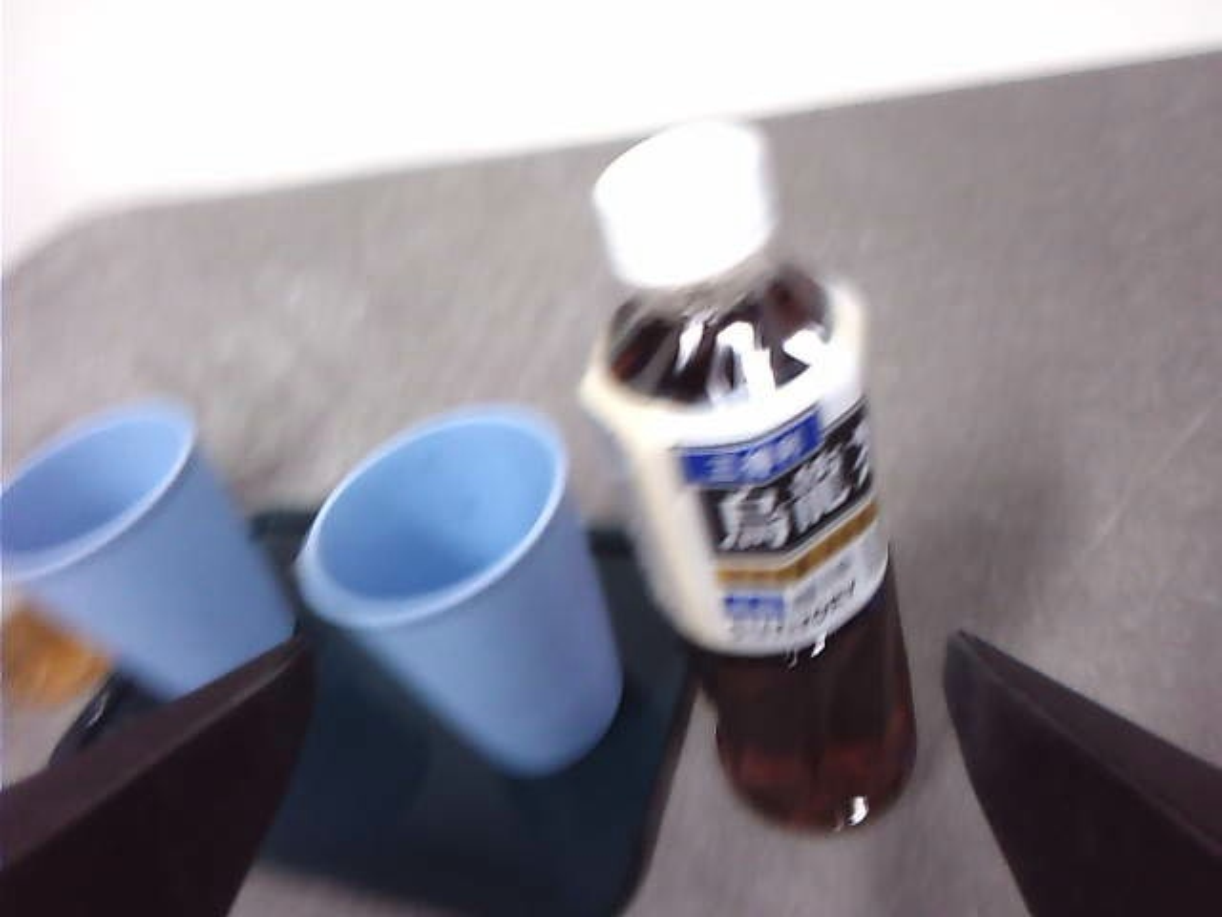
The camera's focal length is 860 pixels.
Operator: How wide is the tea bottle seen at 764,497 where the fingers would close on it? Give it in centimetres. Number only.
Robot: 5.4
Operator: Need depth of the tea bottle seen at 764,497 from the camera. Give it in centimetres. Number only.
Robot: 17.4
